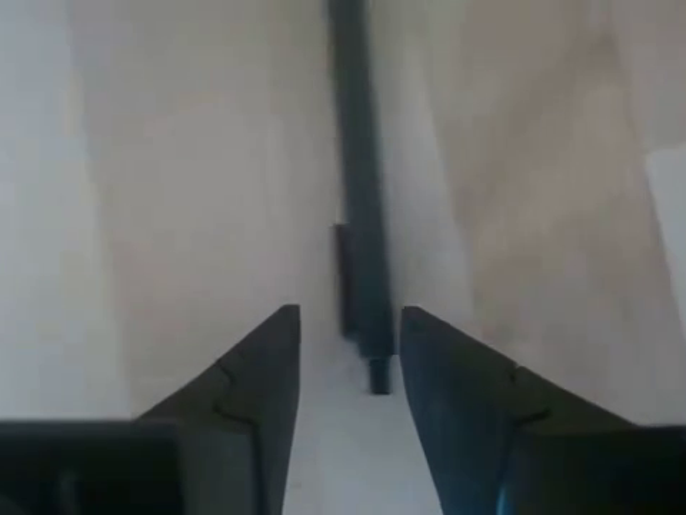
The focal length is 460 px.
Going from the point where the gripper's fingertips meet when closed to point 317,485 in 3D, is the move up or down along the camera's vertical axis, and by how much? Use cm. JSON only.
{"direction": "down", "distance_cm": 4.0}

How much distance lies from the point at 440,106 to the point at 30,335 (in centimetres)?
12.6

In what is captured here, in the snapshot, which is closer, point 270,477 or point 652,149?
point 270,477

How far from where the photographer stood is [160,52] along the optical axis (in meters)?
0.123

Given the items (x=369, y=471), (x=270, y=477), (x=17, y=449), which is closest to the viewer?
(x=17, y=449)

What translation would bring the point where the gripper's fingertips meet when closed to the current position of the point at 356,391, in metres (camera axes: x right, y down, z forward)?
(0.000, 0.016, 0.010)

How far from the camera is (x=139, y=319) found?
121mm

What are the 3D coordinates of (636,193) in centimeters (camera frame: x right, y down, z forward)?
(7.3, -1.6, 12.0)

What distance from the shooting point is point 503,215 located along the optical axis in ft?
0.396

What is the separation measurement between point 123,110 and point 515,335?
0.119 meters

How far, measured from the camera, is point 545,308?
0.120 meters

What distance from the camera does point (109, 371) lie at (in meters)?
0.120

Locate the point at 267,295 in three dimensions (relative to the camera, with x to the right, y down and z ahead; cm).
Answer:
(-2.0, 1.0, 12.0)

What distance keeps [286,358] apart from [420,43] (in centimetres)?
9.0

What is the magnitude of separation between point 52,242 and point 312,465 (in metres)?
0.092

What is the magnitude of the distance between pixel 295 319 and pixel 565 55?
9.6 cm

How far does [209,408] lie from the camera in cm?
6.1

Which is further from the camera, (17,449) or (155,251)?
(155,251)

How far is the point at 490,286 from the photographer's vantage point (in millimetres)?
120

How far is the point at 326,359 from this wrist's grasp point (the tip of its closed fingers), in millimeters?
15

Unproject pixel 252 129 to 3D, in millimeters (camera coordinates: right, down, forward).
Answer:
(-24, -34, 122)

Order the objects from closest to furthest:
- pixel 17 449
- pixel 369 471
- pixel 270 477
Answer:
pixel 17 449
pixel 270 477
pixel 369 471

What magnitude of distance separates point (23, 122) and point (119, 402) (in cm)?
8.2

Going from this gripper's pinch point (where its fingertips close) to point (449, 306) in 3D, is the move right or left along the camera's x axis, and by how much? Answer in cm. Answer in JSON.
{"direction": "right", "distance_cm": 2.3}

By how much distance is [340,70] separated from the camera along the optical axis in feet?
0.402

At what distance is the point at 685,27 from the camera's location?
0.400 ft

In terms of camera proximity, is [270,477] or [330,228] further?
[330,228]
